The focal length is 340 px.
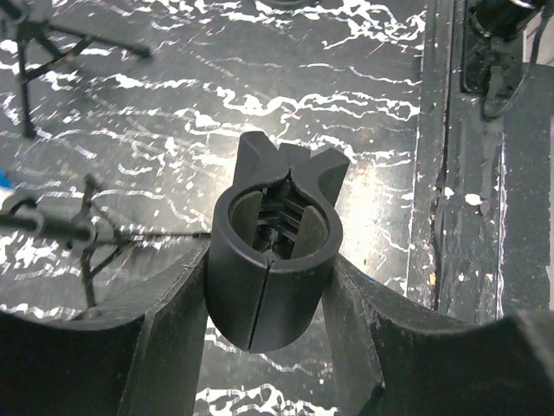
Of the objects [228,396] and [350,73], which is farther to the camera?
[350,73]

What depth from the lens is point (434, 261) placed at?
382 millimetres

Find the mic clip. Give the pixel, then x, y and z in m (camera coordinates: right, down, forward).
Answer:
(273, 269), at (0.001, 0.017, 0.099)

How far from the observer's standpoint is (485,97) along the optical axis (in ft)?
1.33

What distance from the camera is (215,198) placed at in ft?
1.28

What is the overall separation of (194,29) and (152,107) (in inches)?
4.55

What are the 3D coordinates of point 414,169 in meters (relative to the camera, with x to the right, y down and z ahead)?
(0.167, -0.048, 0.393)

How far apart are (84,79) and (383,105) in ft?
1.21

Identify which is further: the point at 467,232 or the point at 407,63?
the point at 407,63

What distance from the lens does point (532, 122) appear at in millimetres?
399

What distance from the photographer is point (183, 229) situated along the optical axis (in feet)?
1.26

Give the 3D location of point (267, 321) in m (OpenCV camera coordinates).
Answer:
(-0.001, 0.037, 0.112)

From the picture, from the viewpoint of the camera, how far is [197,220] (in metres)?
0.39

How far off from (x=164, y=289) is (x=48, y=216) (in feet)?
0.63

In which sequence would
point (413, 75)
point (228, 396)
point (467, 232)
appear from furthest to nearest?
point (413, 75) → point (467, 232) → point (228, 396)

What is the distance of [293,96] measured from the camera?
0.41 meters

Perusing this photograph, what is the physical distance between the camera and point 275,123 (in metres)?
0.40

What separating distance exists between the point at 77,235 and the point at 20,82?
0.23m
